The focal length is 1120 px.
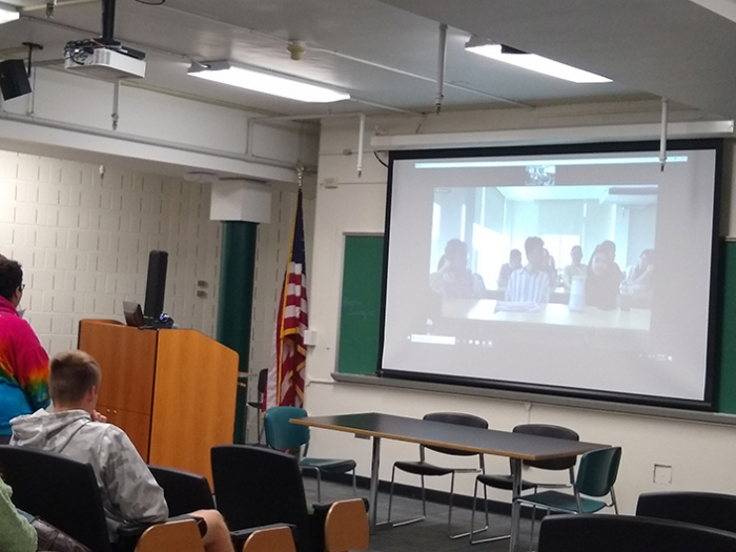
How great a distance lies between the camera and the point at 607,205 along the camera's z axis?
7946 mm

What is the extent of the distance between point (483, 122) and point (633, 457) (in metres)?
2.74

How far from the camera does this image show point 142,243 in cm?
1029

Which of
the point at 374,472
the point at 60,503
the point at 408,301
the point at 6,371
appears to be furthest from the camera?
the point at 408,301

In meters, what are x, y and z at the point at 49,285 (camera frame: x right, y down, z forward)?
(-2.74, 0.08, 9.55)

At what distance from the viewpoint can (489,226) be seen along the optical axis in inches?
336

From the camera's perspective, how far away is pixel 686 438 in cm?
751

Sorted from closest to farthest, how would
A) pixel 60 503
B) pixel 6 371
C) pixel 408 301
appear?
pixel 60 503, pixel 6 371, pixel 408 301

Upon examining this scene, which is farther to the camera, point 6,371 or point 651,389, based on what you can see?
point 651,389

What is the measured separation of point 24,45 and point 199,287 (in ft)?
13.0

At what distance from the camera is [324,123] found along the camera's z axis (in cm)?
947

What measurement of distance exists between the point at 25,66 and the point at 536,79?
339 centimetres

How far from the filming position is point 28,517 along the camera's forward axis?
3459 mm

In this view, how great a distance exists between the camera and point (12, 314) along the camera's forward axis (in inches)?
180

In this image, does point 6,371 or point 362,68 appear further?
point 362,68

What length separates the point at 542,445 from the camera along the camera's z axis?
648 cm

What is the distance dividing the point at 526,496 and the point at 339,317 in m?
2.93

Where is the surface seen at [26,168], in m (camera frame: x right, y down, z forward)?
(-2.88, -0.90, 9.32)

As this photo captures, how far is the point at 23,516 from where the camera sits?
3266 mm

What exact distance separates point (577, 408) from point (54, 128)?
4.18 metres

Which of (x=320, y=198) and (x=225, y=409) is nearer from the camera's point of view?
(x=225, y=409)

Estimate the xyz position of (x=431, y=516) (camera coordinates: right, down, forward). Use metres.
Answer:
(0.46, 1.73, 8.12)

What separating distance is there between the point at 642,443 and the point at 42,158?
5.39 m
